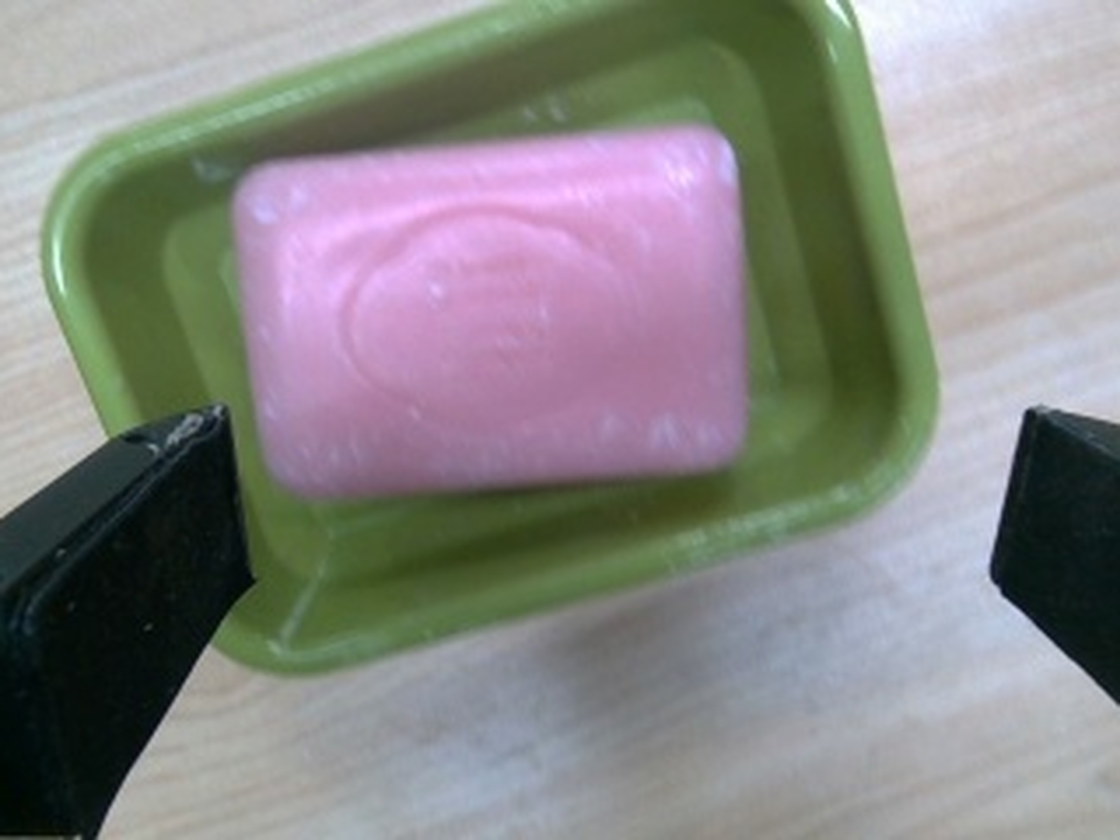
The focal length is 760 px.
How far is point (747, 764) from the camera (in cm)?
16.9
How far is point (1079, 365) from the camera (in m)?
0.15
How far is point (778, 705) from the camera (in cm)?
16.7
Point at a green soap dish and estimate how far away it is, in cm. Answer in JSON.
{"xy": [393, 572], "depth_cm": 13.9}
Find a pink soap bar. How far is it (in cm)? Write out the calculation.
Position in the image: (495, 288)
Edge pixels: (248, 336), (739, 295)
Apparent span = sqrt((739 - 248)^2 + (336 - 295)^2) = 493 px
Actual span: about 7.1 cm
Depth = focal length * actual span / apparent span = 760 * 7.1 / 493 = 10.9 cm
